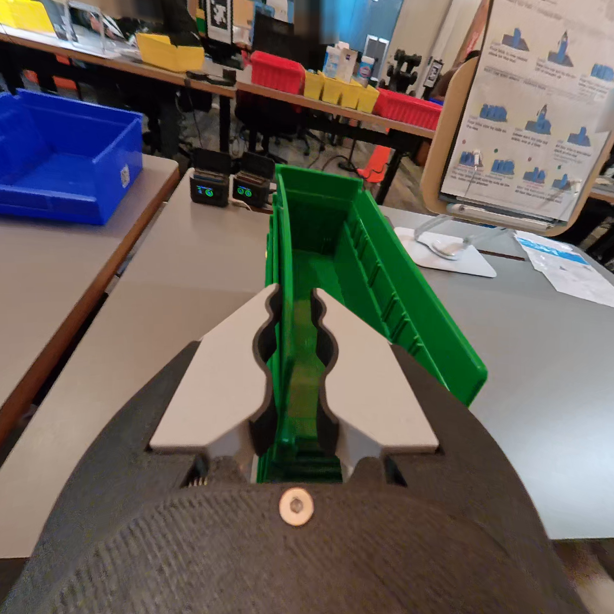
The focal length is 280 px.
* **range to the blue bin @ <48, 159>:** 57.7 centimetres
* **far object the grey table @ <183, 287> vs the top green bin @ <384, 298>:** the grey table
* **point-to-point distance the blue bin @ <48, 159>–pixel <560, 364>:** 104.9 centimetres
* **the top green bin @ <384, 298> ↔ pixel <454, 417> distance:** 18.1 centimetres
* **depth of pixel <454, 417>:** 7.1 centimetres
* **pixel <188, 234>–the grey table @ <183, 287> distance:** 14.5 centimetres
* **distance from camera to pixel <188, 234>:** 51.3 centimetres
